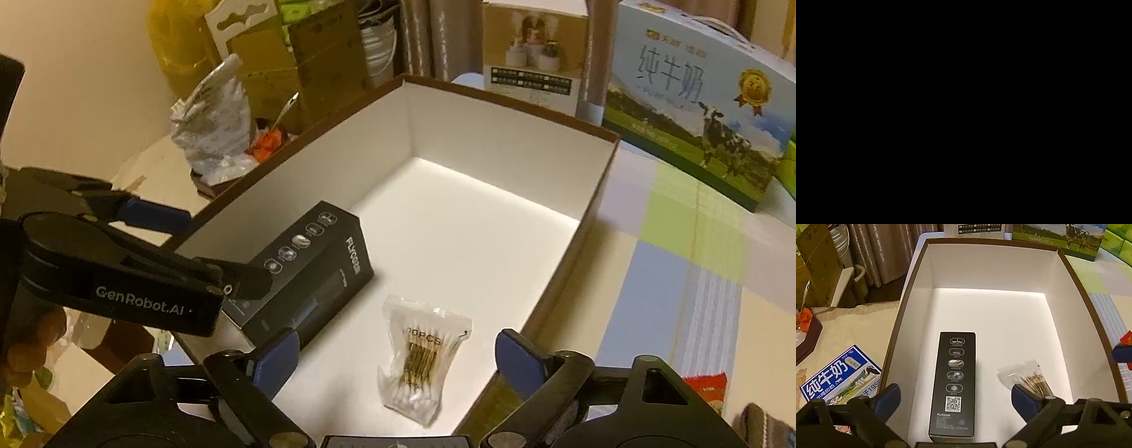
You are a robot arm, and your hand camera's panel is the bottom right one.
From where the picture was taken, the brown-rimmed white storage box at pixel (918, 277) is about 11.4 in away.
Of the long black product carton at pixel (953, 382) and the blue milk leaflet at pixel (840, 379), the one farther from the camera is the blue milk leaflet.
